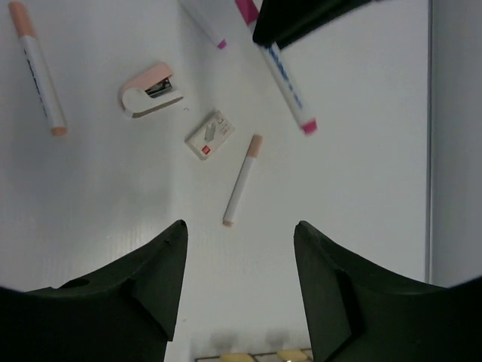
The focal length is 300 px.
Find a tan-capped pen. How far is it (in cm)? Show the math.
Location: (253, 151)
Endpoints: (226, 225), (258, 135)
Size in the image = sqrt((258 - 226)^2 + (225 - 135)^2) = 96 px
Real size ≈ 12.2 cm
Distance from the camera = focal length * real size / size in the image = 300 * 12.2 / 96 = 38.1 cm
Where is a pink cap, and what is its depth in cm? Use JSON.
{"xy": [310, 127], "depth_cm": 20.8}
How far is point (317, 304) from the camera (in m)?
0.105
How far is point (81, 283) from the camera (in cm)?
7.3
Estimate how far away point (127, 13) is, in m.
0.317
